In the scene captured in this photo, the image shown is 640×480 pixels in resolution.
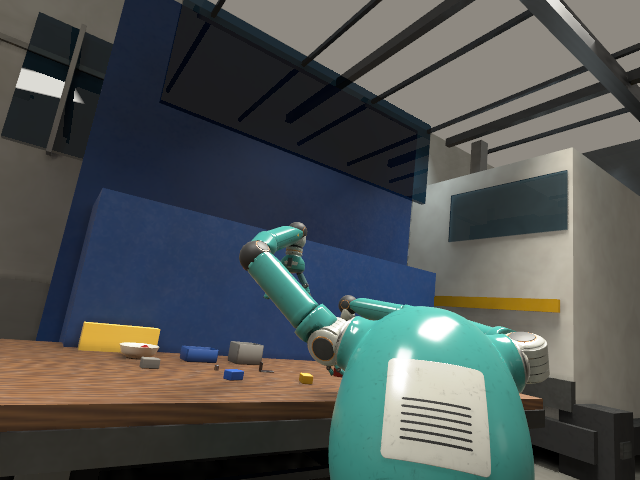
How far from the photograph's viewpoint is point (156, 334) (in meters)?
1.756

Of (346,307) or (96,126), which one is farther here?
(96,126)

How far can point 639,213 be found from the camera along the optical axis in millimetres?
5095

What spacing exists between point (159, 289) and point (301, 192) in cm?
140.6

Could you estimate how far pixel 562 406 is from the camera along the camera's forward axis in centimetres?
365.0

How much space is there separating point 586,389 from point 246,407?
4.035 meters

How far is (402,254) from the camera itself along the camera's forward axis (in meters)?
3.523

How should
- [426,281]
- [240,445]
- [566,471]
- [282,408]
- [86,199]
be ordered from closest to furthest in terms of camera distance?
[240,445], [282,408], [86,199], [426,281], [566,471]

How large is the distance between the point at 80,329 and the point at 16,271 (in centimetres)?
224.9

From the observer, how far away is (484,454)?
0.642m

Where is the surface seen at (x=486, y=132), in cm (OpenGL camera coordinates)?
(251.5, 162.4, -589.2)

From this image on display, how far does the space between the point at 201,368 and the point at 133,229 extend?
2.441 feet

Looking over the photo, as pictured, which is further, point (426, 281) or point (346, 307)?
point (426, 281)

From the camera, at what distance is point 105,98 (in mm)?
2257

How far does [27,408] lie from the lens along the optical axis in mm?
798

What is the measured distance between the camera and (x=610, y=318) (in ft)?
14.009

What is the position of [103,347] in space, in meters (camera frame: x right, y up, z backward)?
(-0.907, -0.451, -1.635)

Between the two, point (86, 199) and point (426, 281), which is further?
point (426, 281)

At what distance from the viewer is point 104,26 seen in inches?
152.10

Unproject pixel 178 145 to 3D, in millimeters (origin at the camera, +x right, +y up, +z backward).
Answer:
(-896, 599, -2471)

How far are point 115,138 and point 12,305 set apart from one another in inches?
77.79

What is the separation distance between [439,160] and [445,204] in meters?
1.592

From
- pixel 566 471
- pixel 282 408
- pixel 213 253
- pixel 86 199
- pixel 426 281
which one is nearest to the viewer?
pixel 282 408
